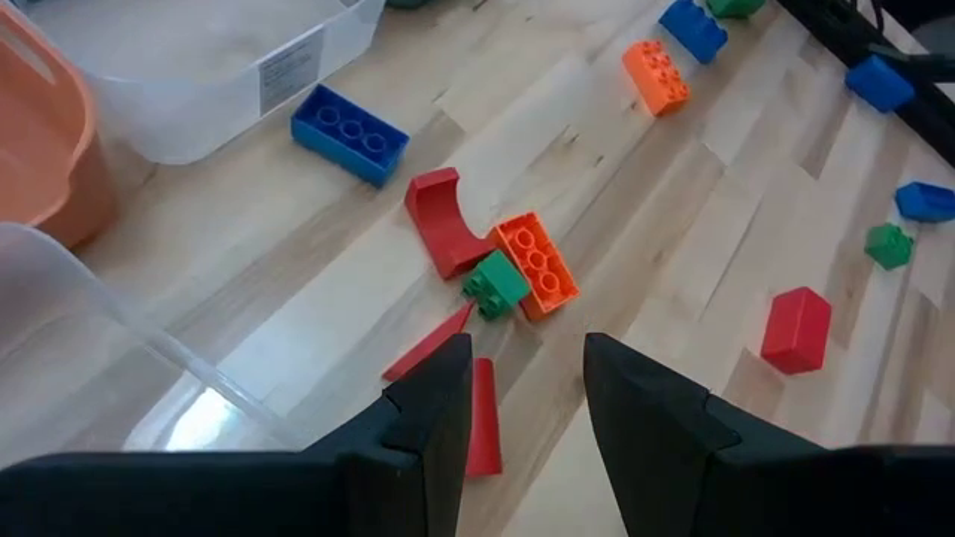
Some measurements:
| the blue block at pixel (336,129) distance (gripper tips) | 243 mm |
| sideways alignment to the red block at pixel (800,313) | right: 233 mm |
| end effector to the small orange block at pixel (523,239) axial | 213 mm |
